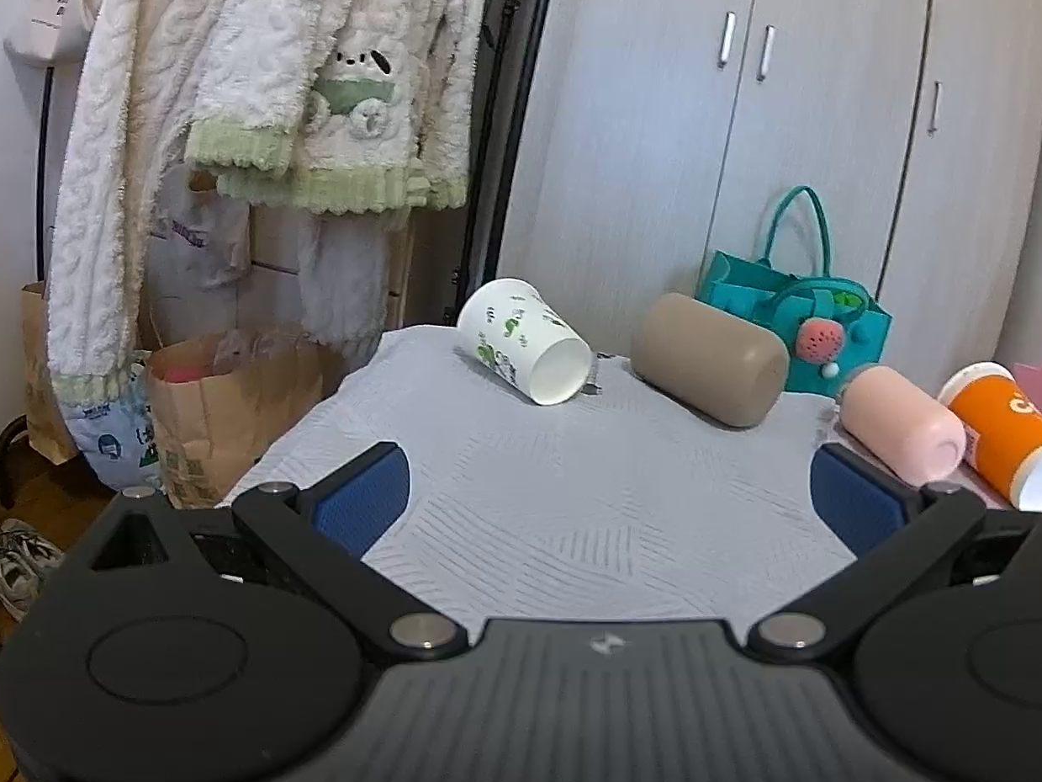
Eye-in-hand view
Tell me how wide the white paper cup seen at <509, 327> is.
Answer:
About 58 millimeters
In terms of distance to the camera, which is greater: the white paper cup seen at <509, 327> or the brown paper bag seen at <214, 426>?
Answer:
The brown paper bag
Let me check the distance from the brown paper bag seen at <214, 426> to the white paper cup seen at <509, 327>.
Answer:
About 678 millimeters
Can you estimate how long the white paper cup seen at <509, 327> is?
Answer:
About 100 millimeters
